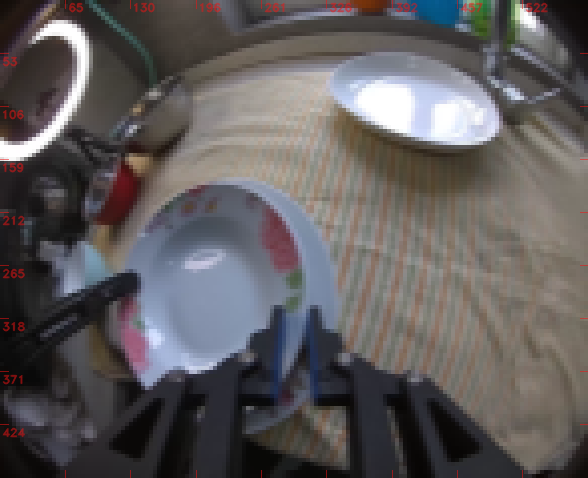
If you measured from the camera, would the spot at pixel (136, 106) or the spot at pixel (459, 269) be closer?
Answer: the spot at pixel (459, 269)
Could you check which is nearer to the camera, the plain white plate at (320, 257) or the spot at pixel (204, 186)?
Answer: the plain white plate at (320, 257)
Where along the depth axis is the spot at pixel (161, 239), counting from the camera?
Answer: 7.1 in
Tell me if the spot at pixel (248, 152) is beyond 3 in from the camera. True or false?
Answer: true
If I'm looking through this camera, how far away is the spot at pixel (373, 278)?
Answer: 5.8 in
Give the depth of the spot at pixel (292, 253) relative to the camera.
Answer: 5.2 in
